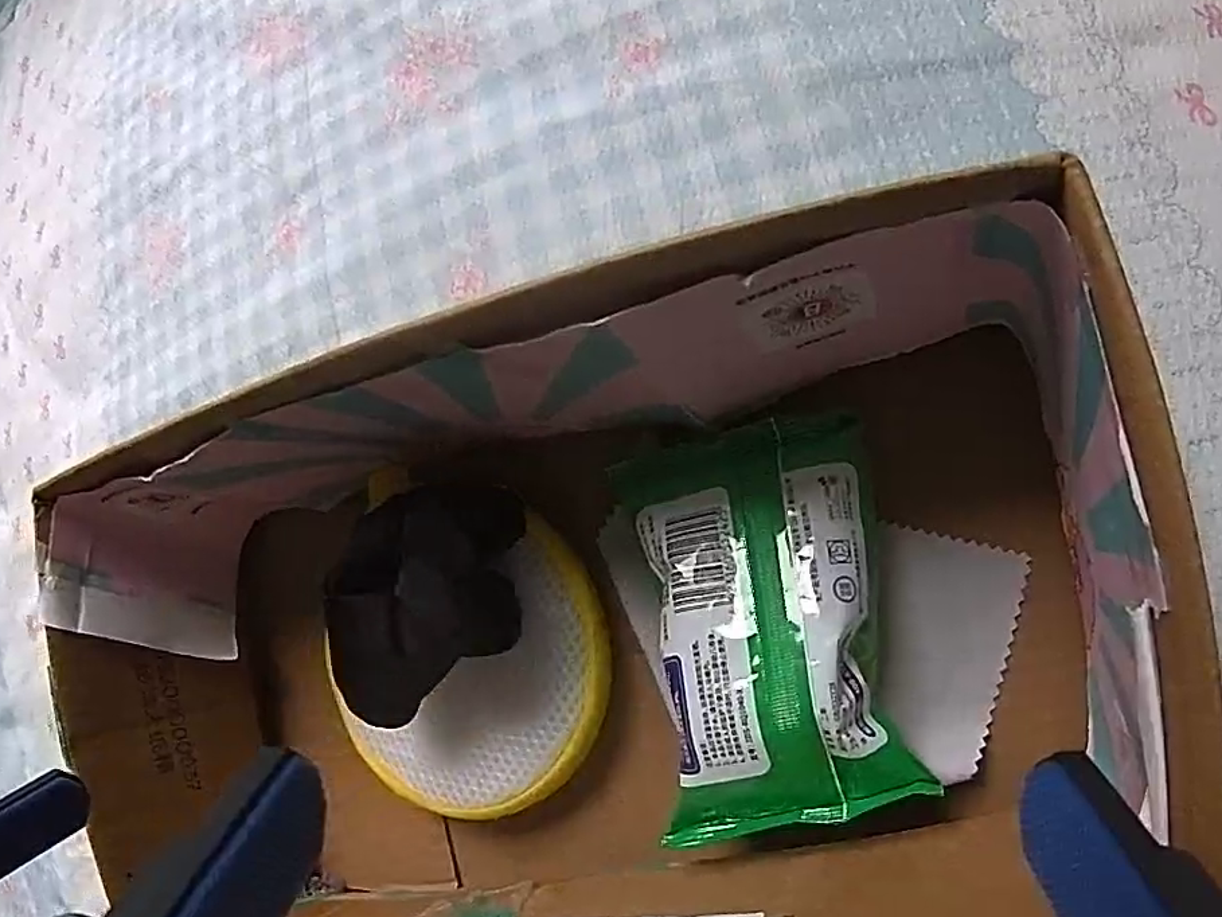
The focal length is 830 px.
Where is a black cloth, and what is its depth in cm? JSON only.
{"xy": [433, 603], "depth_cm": 22.2}
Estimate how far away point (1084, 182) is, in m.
0.124
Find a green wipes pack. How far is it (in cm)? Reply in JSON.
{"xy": [775, 628], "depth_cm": 20.5}
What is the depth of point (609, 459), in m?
0.254
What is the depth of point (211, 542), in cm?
28.3
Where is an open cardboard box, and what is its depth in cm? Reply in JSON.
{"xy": [1162, 549], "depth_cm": 12.5}
